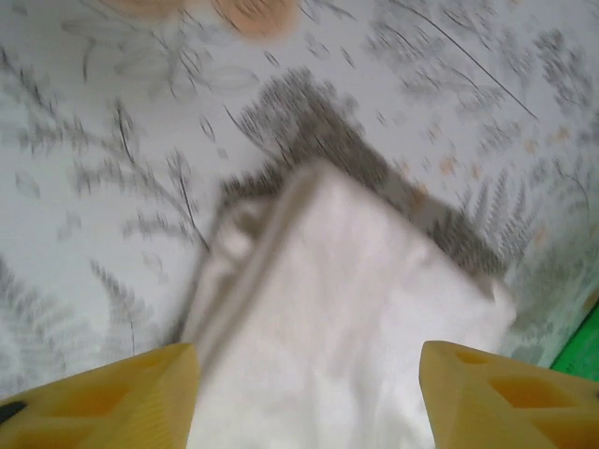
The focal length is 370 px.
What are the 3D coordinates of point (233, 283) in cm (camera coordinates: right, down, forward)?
(-3.0, 2.6, 15.9)

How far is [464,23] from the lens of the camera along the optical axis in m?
0.19

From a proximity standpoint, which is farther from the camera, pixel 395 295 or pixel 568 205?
pixel 568 205

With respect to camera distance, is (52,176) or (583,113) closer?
(52,176)

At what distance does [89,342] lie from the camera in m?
0.15

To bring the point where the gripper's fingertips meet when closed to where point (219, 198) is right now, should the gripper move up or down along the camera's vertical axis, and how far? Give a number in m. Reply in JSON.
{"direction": "up", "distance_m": 0.046}

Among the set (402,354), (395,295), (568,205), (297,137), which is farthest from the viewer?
(568,205)

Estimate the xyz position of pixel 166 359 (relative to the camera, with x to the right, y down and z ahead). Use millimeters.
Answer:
(-30, 29, 79)

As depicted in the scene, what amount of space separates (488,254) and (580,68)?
14.8 cm

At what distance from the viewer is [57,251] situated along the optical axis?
0.431 feet

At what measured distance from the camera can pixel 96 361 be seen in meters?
0.16

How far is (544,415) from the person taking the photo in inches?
2.27

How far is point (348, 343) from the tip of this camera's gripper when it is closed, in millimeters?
117

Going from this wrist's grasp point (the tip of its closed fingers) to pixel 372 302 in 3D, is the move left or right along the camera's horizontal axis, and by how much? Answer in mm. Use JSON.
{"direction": "right", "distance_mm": 36}

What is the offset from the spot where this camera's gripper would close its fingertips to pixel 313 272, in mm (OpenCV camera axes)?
(3, -13, 72)

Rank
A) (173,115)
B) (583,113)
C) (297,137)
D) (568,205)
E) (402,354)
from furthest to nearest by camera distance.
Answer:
(568,205) → (583,113) → (402,354) → (297,137) → (173,115)

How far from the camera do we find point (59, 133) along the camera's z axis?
11.8 cm

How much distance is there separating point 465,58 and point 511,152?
0.09 meters

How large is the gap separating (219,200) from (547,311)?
0.43 metres

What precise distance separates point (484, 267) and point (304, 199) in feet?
0.70

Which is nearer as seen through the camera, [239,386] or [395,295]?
[239,386]

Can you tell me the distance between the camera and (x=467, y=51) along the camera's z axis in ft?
0.64

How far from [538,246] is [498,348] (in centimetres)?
12.4

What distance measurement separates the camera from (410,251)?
195 mm

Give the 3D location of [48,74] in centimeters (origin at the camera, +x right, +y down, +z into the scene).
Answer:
(-7.8, -4.6, 11.0)

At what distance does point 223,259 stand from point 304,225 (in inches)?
1.59

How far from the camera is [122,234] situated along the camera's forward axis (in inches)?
5.53
